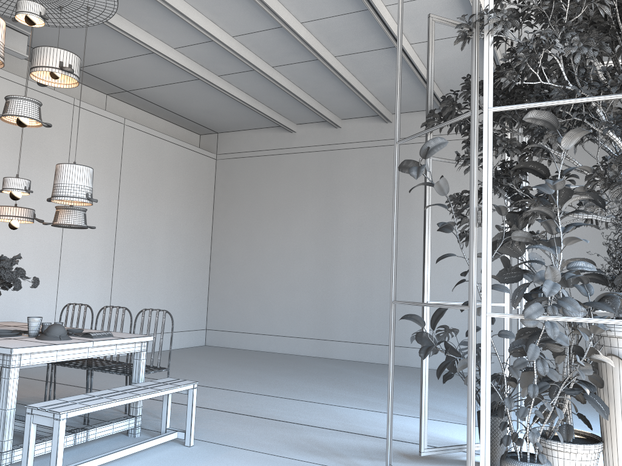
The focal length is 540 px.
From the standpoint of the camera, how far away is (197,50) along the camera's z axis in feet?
23.6

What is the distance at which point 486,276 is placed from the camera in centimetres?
286

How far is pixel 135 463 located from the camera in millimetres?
3646

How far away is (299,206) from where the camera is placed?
10088mm

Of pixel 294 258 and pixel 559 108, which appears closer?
pixel 559 108

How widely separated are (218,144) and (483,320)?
8998 millimetres

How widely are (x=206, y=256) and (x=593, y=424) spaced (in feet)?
24.4

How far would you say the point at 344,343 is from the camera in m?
9.40

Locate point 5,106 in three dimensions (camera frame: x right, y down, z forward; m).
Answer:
(-2.30, -0.95, 4.05)

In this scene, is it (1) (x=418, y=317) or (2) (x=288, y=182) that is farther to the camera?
(2) (x=288, y=182)

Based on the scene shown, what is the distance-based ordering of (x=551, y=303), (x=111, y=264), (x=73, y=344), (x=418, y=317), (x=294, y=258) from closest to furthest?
(x=551, y=303), (x=418, y=317), (x=73, y=344), (x=111, y=264), (x=294, y=258)

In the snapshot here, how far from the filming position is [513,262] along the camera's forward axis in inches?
328

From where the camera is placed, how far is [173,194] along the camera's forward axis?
9877mm

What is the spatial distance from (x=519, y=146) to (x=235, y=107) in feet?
21.4

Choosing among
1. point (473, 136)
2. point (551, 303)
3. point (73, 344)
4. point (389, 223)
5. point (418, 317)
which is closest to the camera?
point (551, 303)

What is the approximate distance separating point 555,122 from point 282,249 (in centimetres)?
772

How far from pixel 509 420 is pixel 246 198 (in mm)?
8022

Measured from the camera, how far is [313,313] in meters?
9.73

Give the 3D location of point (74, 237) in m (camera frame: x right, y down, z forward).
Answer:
(-3.48, 0.07, 7.93)

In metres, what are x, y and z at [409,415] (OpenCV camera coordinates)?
(0.99, 1.83, 5.38)

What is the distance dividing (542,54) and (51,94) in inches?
270

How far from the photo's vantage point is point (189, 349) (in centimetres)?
999

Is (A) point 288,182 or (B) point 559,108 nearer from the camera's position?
(B) point 559,108
